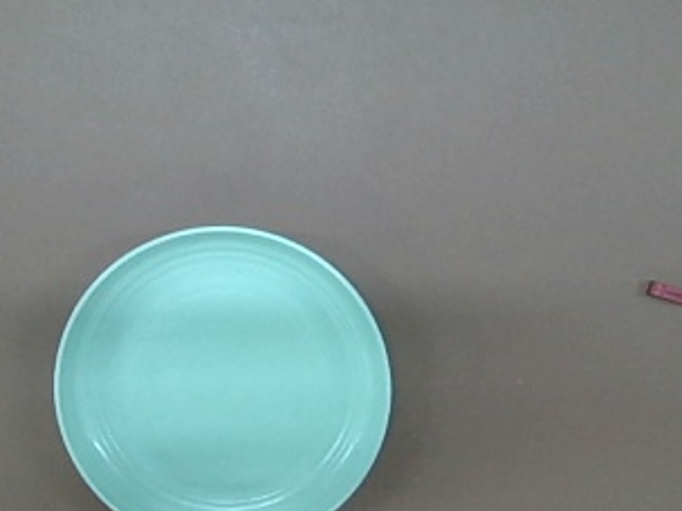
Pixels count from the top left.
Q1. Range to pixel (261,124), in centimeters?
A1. ~51.0 centimeters

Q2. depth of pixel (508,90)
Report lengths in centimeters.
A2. ~52.0 centimeters

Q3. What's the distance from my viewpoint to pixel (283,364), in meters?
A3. ~0.519 meters

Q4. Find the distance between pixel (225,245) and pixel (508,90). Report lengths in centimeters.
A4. ~18.5 centimeters

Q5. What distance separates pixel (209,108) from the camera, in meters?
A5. ~0.506 meters

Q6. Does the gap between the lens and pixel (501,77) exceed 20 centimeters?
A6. yes

